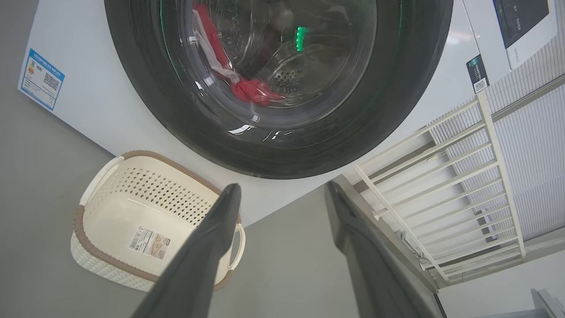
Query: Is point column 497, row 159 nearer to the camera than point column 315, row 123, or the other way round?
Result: point column 315, row 123
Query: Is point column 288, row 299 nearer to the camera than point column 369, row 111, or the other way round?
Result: point column 369, row 111
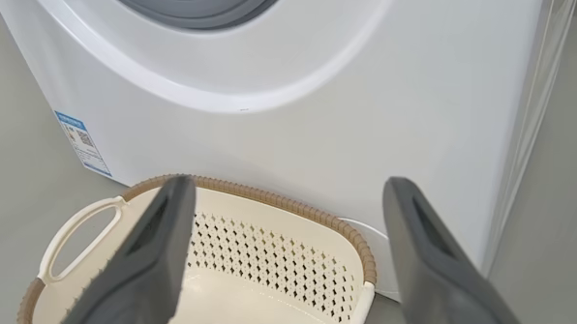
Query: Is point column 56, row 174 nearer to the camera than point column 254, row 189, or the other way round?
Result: point column 254, row 189
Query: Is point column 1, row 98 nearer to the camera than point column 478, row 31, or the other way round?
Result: point column 478, row 31
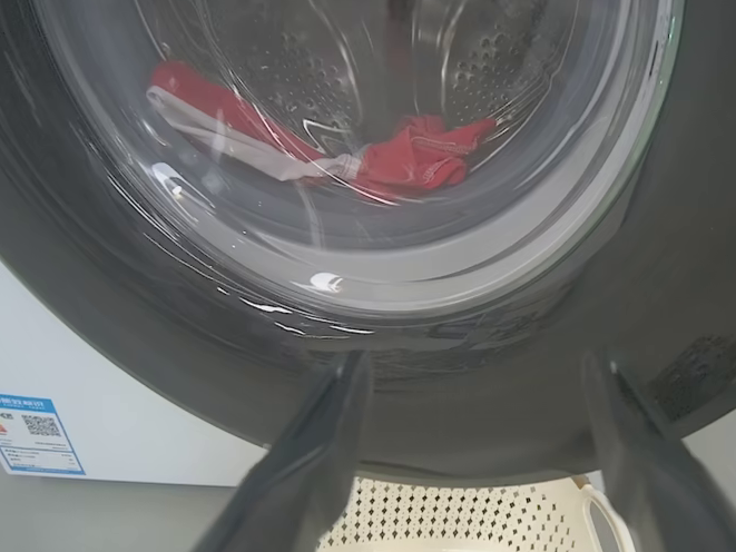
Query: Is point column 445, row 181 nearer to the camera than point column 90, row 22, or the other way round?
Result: point column 90, row 22
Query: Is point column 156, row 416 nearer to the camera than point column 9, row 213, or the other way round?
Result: point column 9, row 213
